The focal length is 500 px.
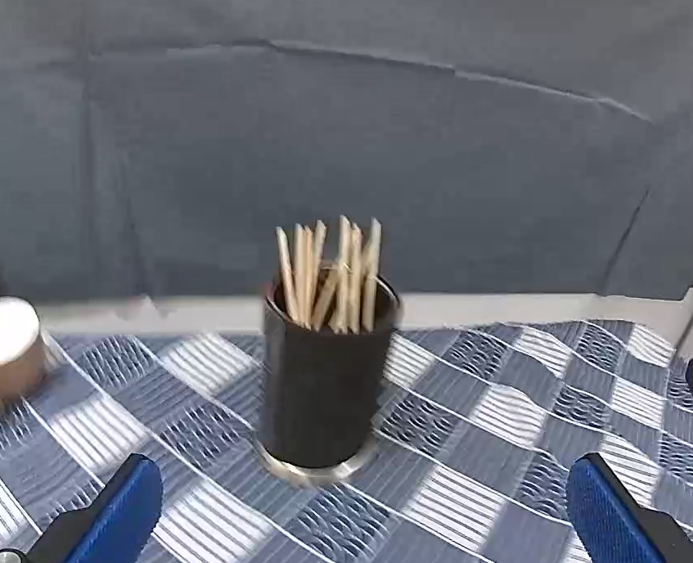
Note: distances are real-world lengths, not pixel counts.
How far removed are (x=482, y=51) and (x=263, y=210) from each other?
316 mm

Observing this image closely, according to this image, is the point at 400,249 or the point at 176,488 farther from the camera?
the point at 400,249

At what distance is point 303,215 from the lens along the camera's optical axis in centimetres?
59.3

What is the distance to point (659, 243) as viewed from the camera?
0.74 m

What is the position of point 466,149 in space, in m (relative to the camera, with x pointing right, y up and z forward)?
(0.145, 0.163, 0.588)

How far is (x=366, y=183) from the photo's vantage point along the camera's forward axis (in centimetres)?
58.7

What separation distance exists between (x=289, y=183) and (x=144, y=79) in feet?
0.67

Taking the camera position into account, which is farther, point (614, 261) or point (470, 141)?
point (614, 261)

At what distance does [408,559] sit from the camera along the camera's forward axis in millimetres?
357

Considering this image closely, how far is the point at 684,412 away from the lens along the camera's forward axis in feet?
1.81

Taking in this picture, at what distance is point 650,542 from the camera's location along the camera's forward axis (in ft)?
0.23

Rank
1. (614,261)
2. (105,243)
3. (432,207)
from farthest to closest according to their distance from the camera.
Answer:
(614,261) > (432,207) > (105,243)

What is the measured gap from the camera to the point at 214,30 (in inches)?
18.06

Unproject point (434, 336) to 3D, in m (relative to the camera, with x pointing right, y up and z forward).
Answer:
(0.111, -0.070, 0.631)

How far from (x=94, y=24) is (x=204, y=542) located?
1.641 ft

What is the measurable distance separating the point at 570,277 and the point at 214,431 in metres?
0.58

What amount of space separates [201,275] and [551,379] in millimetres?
450

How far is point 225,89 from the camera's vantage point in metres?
0.49

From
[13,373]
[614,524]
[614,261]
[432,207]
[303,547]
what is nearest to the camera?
[614,524]

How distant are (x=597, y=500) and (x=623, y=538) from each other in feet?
0.04

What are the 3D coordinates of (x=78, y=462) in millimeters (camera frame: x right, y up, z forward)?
(-243, -158, 385)

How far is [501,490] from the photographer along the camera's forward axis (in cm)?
42.8

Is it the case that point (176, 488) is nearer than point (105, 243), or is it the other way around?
point (176, 488)
